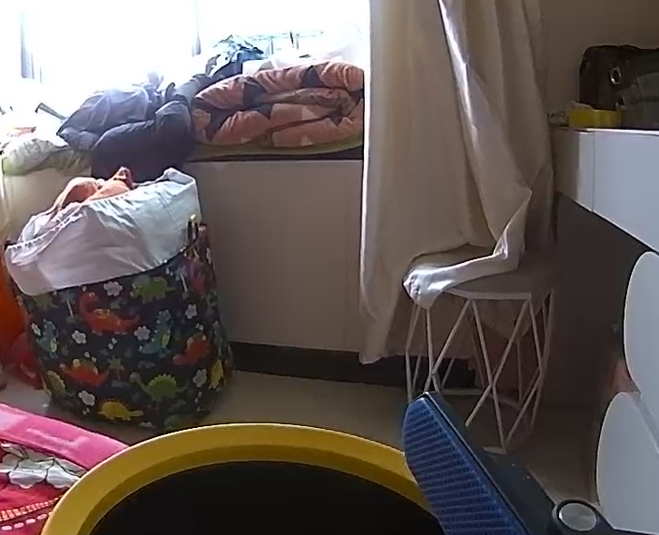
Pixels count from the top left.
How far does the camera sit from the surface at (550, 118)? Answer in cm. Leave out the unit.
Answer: 123.5
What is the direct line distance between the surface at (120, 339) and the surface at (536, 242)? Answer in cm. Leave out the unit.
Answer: 100.3
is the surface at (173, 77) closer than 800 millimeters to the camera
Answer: no
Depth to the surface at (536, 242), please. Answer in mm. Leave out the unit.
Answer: 1259
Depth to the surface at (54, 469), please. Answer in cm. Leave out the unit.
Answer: 36.5
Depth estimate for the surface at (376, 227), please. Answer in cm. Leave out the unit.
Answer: 132.1
